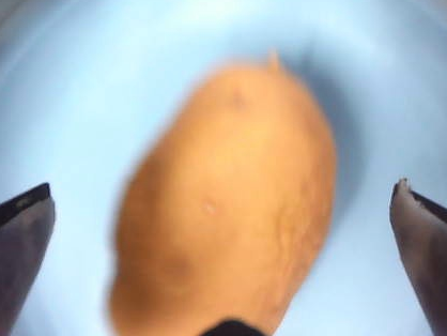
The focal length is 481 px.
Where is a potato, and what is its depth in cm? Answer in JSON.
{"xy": [227, 213], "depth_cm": 12.4}
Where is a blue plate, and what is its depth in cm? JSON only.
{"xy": [408, 41], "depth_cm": 17.4}
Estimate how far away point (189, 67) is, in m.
0.187
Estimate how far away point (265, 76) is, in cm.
14.2
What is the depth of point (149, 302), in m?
0.126
